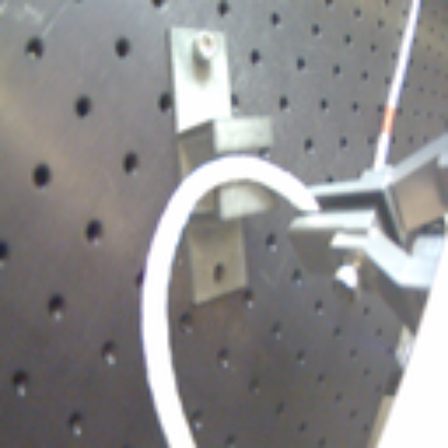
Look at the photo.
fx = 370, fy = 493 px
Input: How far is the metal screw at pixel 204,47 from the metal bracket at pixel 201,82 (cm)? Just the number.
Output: 1.2
